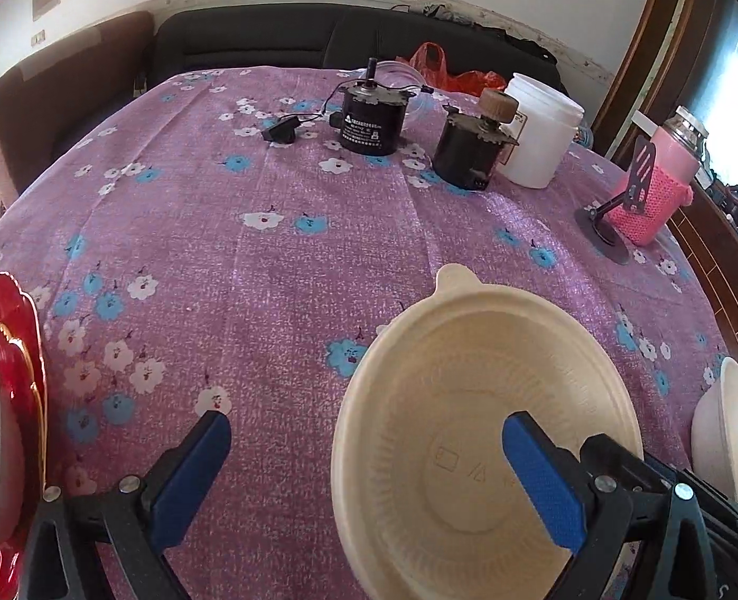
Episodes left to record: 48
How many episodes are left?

There are 48 episodes left to record.

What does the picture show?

A gripper with blue pads reaches over a table with a purple flowered cloth, holding a beige bowl or lid, two black motor-like cylinders, a white tub and a pink bottle.

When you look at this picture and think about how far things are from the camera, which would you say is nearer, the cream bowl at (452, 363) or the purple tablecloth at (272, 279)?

the cream bowl

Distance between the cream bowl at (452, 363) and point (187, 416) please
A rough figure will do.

12 cm

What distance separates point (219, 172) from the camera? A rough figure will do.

23 cm

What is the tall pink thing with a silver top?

It is a bottle that looks like a thermos.

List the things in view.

Beige bowl or lid, black motor-like cylinders, white tub, pink bottle, red dish, red plastic bag, flowered tablecloth, dark sofa, gripper

